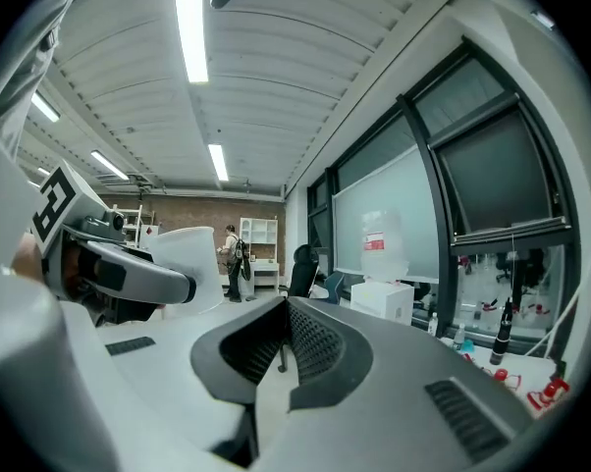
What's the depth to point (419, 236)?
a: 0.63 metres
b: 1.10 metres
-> b
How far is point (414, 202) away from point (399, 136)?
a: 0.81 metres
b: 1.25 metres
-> a
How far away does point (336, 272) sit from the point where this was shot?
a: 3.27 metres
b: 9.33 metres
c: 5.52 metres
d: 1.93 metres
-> d
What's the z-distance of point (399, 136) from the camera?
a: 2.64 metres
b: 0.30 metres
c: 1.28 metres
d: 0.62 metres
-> c
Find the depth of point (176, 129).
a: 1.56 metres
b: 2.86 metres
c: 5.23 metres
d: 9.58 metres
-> a
